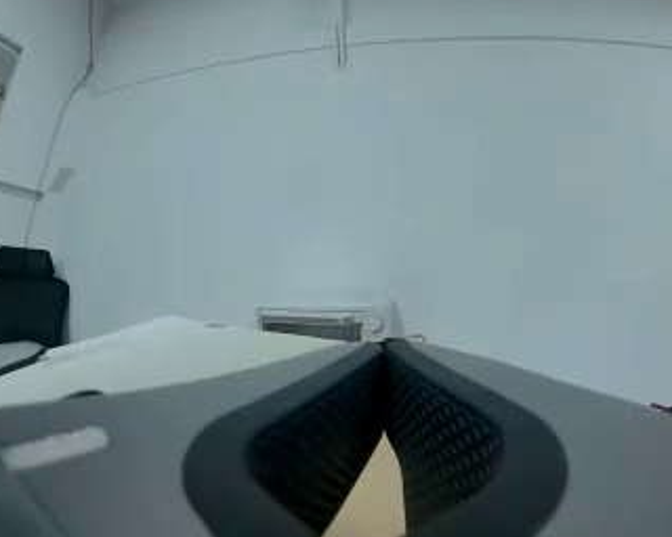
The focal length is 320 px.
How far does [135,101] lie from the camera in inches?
62.30

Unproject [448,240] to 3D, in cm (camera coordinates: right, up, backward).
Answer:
(44.3, 10.3, -120.7)

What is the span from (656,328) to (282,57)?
85.83 inches

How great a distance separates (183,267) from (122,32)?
1730 mm

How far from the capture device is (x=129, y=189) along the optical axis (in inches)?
62.34

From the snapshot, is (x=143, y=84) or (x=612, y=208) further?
(x=143, y=84)

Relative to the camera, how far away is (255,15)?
4.548 feet

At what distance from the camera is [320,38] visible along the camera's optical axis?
1303 millimetres

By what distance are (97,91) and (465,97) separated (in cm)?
226.6

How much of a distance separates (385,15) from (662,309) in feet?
6.312

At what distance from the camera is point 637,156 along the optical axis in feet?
3.203

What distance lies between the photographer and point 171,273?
1519 millimetres

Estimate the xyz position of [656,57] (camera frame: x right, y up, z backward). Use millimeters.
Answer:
(1638, 1002, -883)

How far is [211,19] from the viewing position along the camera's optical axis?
1.454 metres

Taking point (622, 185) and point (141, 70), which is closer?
point (622, 185)

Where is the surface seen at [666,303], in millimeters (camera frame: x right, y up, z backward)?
(1418, -245, -979)

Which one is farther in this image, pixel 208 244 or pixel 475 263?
pixel 208 244

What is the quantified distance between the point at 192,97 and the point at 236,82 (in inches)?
10.65

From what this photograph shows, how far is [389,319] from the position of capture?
1112 millimetres

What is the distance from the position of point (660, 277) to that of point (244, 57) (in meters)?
2.279

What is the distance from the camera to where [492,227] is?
1.163m
